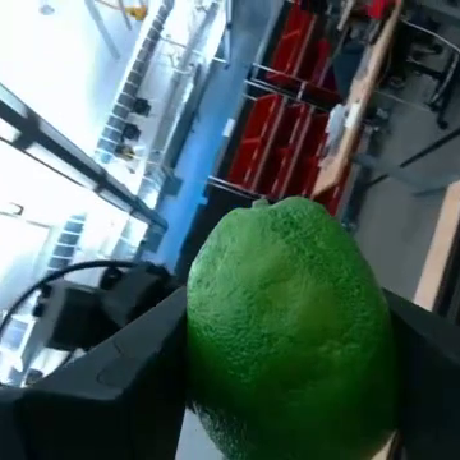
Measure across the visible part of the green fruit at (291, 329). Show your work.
Actual span ≈ 4.2 cm
Edges: (188, 329), (390, 329)
Apparent span = 390 − 188 = 202 px
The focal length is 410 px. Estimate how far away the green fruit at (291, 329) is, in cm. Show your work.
Distance from the camera = focal length × actual span ÷ apparent span = 410 × 4.2 ÷ 202 = 8.5 cm
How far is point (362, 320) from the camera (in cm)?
8.1
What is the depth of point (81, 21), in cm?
334.2
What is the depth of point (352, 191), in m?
4.55
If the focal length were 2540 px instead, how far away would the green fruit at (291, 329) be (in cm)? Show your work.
Distance from the camera = focal length × actual span ÷ apparent span = 2540 × 4.2 ÷ 202 = 52.8 cm
